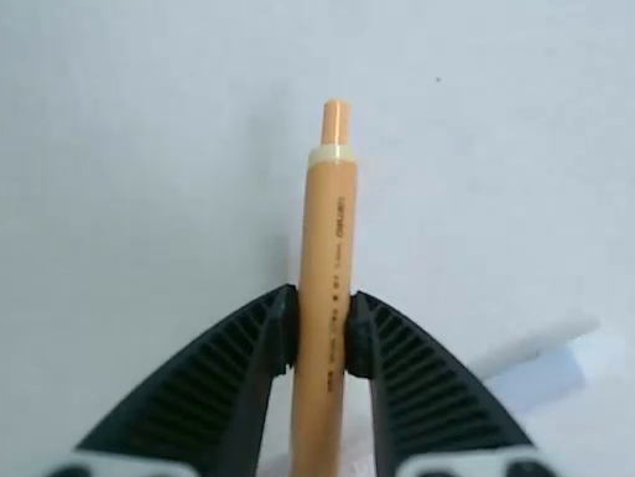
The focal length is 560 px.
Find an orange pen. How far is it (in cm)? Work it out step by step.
Pixel: (331, 228)
Edges: (298, 305), (349, 308)
Apparent size = √((349 − 298)² + (308 − 305)²) = 51 px
Physical size ≈ 1.2 cm
Distance from the camera = focal length × physical size / apparent size = 560 × 1.2 / 51 = 13.2 cm
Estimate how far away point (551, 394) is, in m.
0.16
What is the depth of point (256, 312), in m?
0.12
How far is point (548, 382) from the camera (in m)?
0.16
